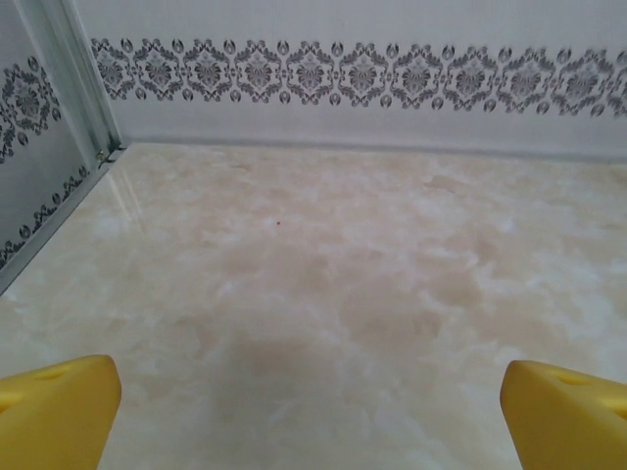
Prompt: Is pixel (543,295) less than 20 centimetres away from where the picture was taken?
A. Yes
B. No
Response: B

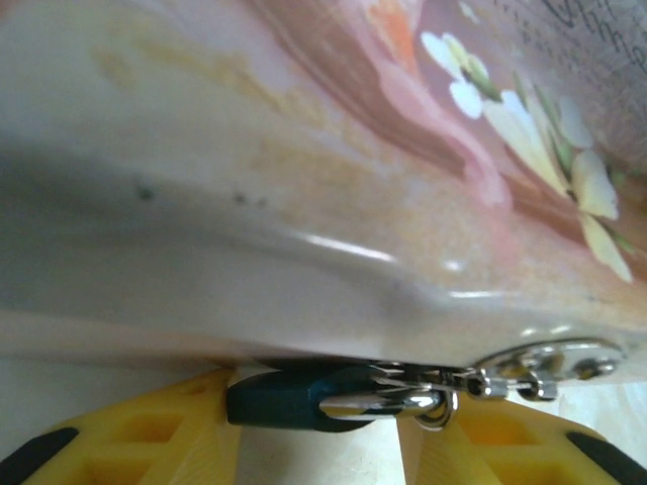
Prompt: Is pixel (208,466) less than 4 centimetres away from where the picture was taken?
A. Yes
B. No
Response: B

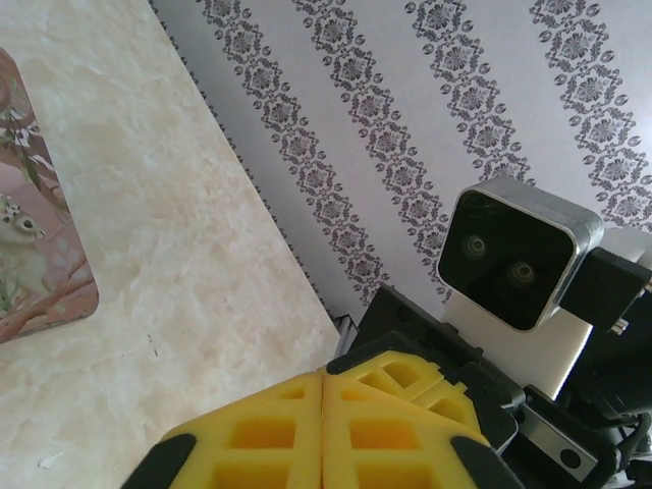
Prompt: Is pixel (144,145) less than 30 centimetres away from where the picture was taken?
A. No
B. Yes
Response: A

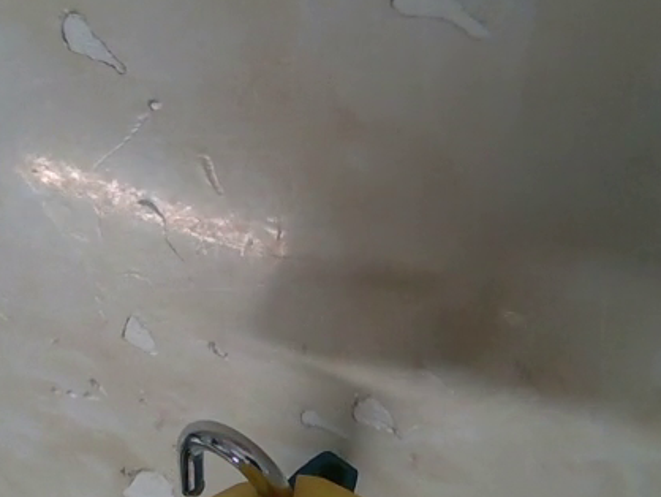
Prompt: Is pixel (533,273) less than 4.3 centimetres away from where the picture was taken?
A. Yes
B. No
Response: B

